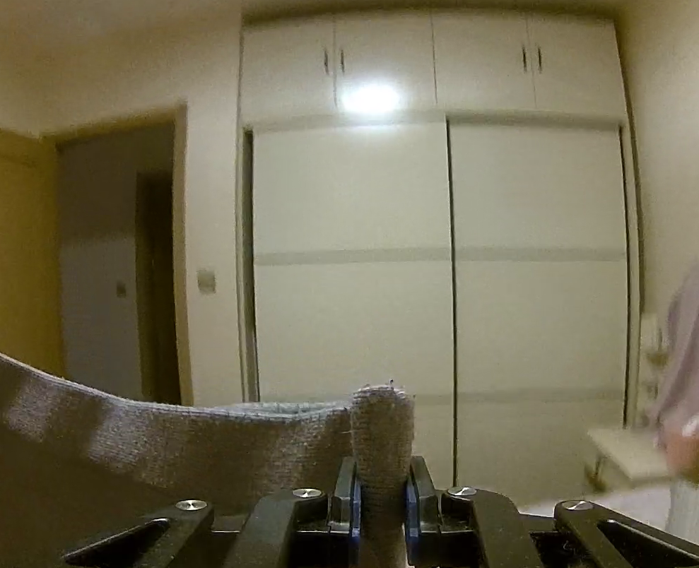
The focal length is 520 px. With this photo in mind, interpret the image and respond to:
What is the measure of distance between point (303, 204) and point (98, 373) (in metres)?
1.558

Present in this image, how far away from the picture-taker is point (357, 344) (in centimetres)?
237.9

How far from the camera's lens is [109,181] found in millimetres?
2784

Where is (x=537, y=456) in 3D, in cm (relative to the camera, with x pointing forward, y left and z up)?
(223.8, -87.4, -78.9)

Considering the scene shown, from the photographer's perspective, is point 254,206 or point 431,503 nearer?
point 431,503

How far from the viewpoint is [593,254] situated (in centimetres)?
225.1

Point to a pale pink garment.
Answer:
[693,348]

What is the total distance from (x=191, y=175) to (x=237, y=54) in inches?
26.49

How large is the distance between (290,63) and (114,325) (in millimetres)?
1711

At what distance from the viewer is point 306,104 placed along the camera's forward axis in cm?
243.4

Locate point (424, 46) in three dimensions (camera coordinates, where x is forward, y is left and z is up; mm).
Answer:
(2363, -354, 1164)

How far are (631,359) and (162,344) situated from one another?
246.4 cm

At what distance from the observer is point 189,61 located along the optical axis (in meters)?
2.509

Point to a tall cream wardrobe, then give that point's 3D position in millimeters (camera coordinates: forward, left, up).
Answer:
(439, 270), at (2340, -401, 61)

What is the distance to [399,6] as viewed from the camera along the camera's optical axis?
8.019ft

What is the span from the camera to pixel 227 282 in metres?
2.437

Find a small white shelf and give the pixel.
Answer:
(630, 447)

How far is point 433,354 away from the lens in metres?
2.330
